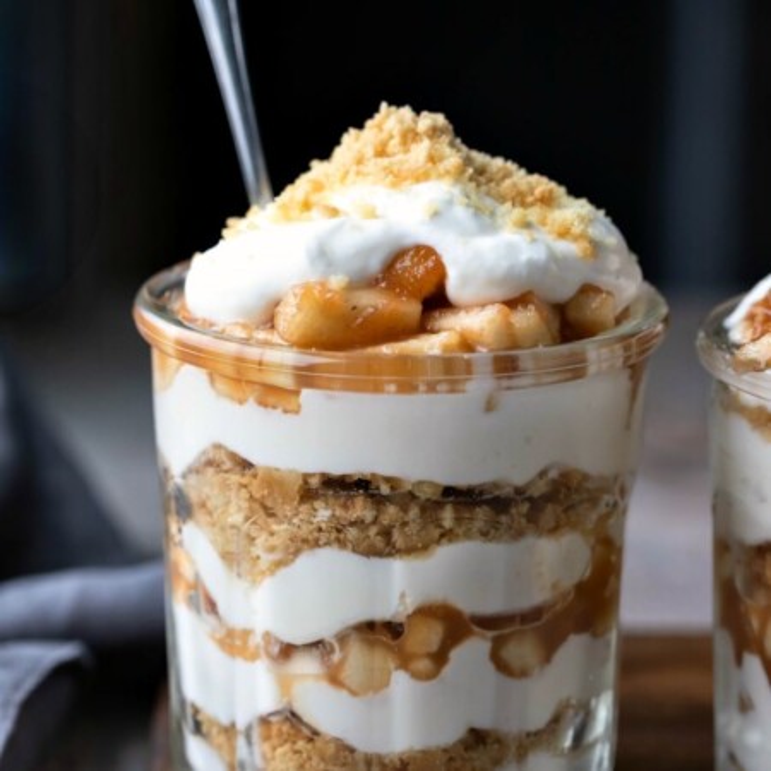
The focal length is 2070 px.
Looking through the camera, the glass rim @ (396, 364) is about 12.3 in away.
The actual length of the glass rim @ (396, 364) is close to 3.1 in.
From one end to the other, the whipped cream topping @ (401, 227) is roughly 2.7 in.
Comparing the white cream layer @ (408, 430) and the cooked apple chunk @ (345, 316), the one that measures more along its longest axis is the white cream layer.
